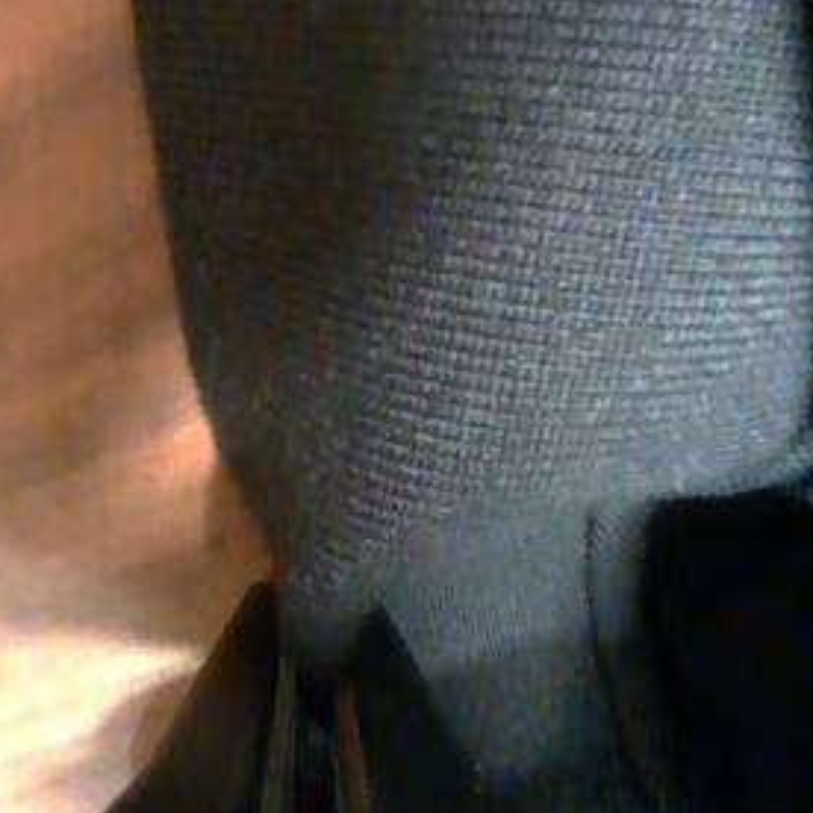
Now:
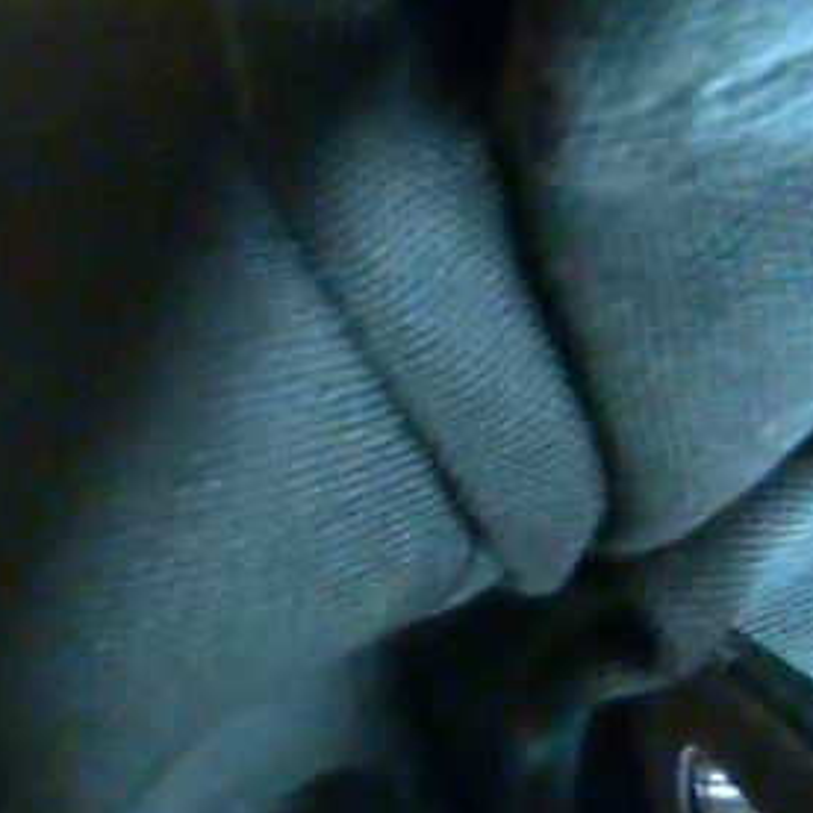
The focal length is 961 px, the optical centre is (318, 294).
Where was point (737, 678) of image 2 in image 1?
on the gripper
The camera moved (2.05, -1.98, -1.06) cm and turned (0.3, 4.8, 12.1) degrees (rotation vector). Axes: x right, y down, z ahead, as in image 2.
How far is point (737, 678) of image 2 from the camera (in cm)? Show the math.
In image 1: it moves with the camera, so can't triangulate
Estimated depth ≈ 7.0 cm
